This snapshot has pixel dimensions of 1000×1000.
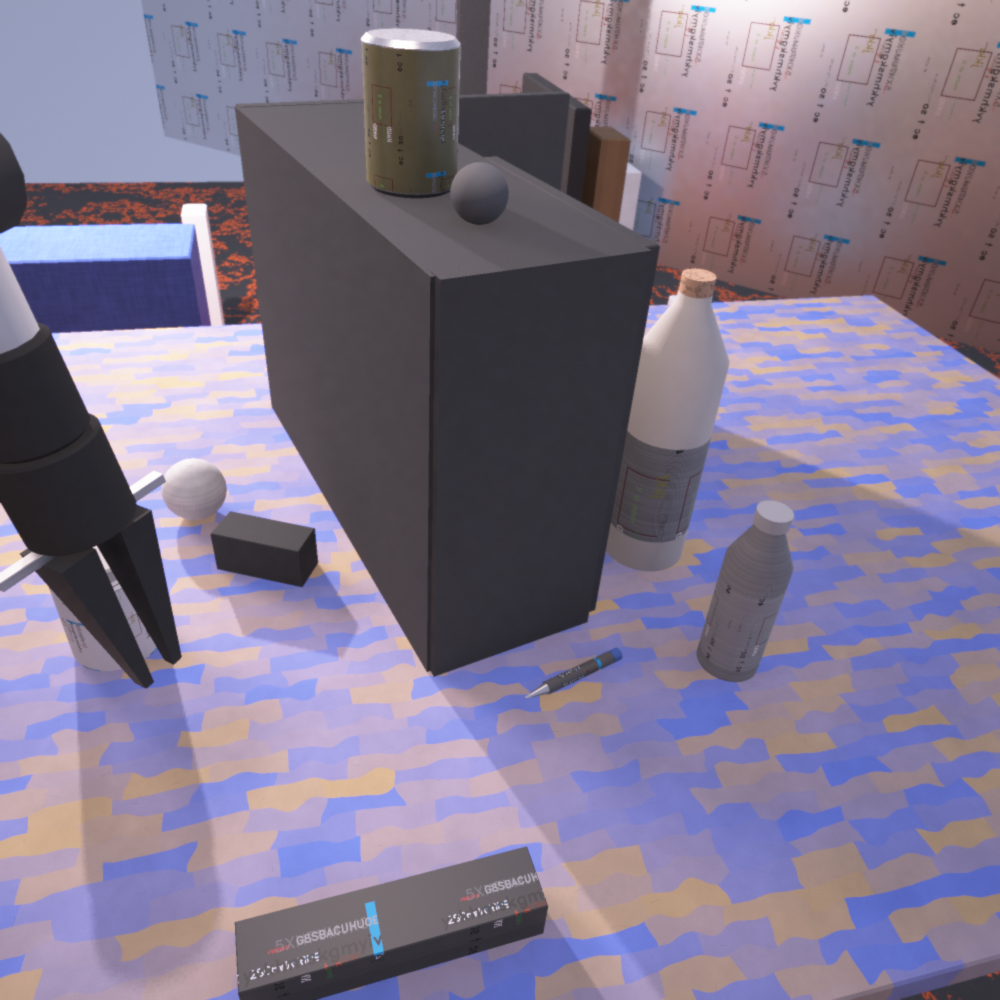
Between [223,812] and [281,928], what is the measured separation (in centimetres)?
13.0

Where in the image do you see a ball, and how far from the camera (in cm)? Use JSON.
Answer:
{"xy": [194, 489], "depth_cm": 85.2}

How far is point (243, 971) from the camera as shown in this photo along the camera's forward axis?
0.492 meters

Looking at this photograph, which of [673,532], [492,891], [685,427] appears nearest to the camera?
[492,891]

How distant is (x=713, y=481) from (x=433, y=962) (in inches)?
25.97

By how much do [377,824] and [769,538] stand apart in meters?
0.385

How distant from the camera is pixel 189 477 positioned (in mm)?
853

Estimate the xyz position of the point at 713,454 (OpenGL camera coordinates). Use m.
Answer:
(0.280, 0.060, -1.067)

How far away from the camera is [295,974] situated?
1.615 ft

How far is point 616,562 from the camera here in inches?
34.61

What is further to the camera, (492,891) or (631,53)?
(631,53)

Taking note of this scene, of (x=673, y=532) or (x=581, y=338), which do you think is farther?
(x=673, y=532)

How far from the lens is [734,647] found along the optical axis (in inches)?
28.59

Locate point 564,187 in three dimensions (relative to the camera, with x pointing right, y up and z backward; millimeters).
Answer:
(149, 724, -1884)

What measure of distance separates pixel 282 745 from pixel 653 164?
12.323ft

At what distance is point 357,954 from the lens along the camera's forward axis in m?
0.504

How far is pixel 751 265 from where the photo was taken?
12.566ft

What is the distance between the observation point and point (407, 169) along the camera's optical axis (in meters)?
0.632
